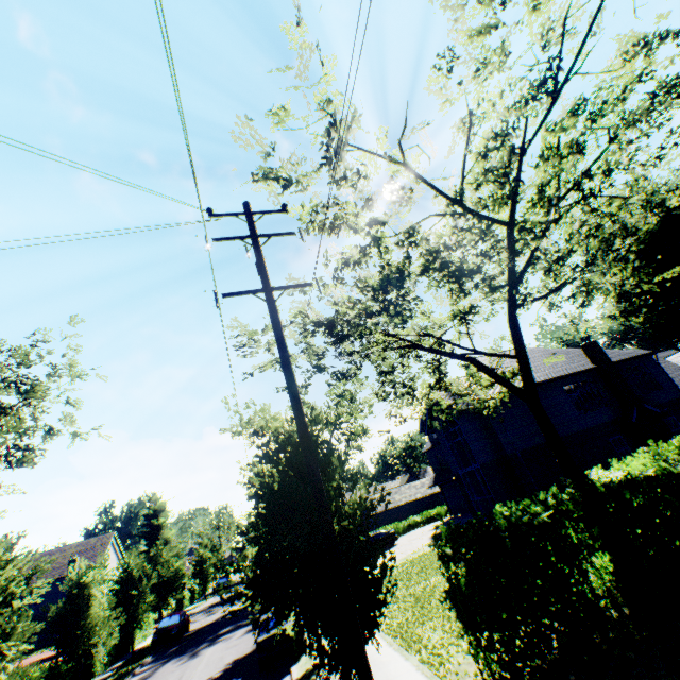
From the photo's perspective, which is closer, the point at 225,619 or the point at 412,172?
the point at 412,172

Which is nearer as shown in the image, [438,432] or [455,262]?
[455,262]

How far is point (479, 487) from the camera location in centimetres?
2252

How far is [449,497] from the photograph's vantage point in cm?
3594

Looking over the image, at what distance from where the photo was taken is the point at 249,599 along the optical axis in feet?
23.2

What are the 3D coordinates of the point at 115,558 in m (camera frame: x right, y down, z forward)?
(-34.86, 33.88, 52.75)

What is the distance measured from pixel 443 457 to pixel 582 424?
16.7 metres

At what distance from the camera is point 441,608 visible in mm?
13250

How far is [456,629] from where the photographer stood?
10977 millimetres

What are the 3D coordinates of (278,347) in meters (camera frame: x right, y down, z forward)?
(-1.28, 0.17, 7.12)

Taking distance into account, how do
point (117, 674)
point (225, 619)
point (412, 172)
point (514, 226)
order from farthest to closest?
1. point (225, 619)
2. point (117, 674)
3. point (514, 226)
4. point (412, 172)

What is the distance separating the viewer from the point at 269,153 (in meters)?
8.28

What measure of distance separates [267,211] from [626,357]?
27393 mm

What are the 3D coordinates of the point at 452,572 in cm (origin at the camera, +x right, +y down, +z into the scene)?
(287, 595, 872)

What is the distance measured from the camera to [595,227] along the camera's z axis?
948 cm

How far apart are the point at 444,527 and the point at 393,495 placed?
4471cm

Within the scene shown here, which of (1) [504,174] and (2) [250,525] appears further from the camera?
(1) [504,174]

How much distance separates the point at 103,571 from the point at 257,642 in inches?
420

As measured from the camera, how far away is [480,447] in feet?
64.7

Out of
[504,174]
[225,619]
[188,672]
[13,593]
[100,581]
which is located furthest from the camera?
[225,619]

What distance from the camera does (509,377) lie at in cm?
1272

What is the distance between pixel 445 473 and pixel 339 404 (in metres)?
15.0

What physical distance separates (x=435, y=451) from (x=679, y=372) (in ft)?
71.2
